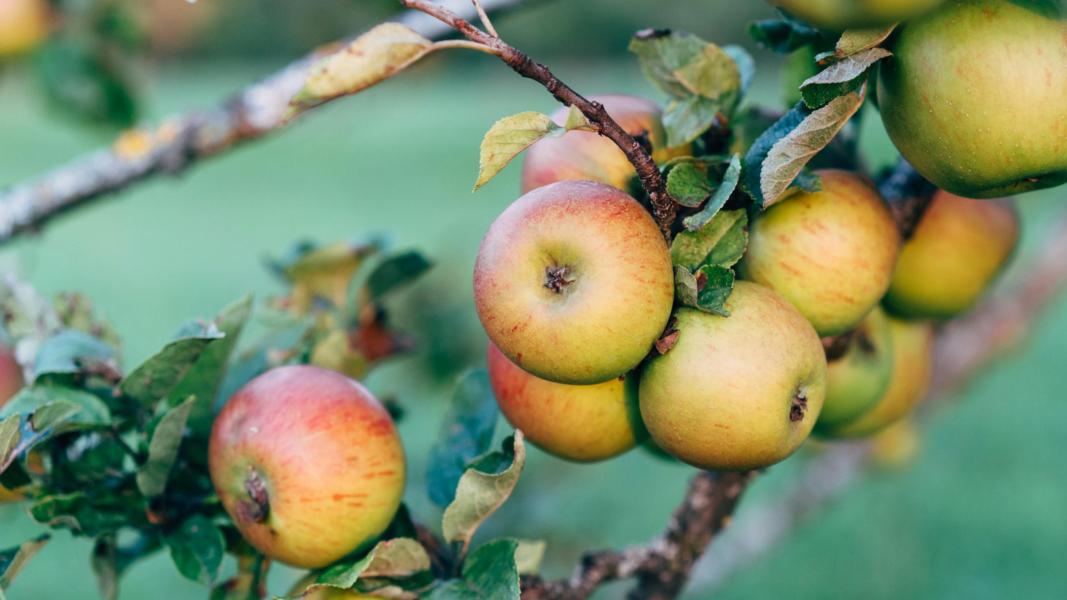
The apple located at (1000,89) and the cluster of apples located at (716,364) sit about 11.9cm from each other.
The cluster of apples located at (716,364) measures 16.4cm across.
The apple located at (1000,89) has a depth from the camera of 34.7cm.
